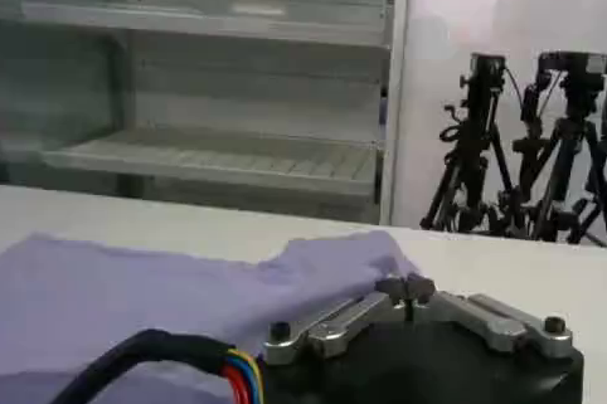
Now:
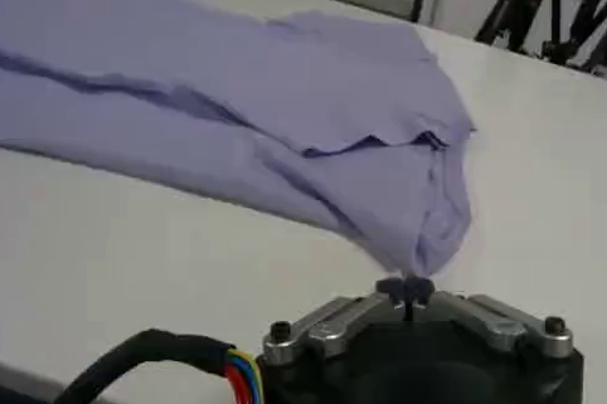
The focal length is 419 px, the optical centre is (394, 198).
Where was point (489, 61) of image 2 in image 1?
[452, 252]
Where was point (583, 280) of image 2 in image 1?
out of view
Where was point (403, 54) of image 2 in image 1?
[372, 271]
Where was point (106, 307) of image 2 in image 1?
out of view
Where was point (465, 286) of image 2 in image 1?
out of view
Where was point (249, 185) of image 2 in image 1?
out of view
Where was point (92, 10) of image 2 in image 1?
[71, 297]
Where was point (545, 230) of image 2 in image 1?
out of view
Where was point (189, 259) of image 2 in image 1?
out of view
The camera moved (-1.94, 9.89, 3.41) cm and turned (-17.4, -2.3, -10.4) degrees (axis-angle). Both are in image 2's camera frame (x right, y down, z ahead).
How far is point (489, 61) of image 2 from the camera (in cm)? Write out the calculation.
Same point in image 1: (452, 252)
Lens distortion: small
Corrected for the turn = (452, 252) rotated by (17.4, 2.3, 10.4) degrees = (470, 136)
Parallax in y = 136 − 61 = 75 px
Pixels from centre = 136 − 198 = -62 px
Depth = (focal length × move down − pixels from centre × move ahead) ÷ parallax = (419 × 9.89 − (-62) × 3.41) ÷ 75 = (4143.91 − (-211.42)) ÷ 75 = 4355.33 ÷ 75 = 58.1 cm
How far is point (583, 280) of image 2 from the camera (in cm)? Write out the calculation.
Same point in image 1: out of view, so can't triangulate
Depth ≈ 27.5 cm
